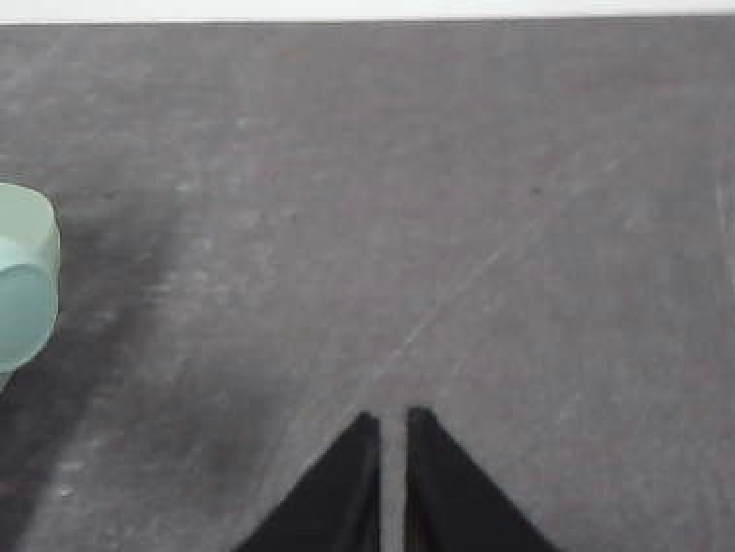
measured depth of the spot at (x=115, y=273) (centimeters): 40
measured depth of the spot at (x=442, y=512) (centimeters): 9
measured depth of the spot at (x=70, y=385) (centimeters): 34
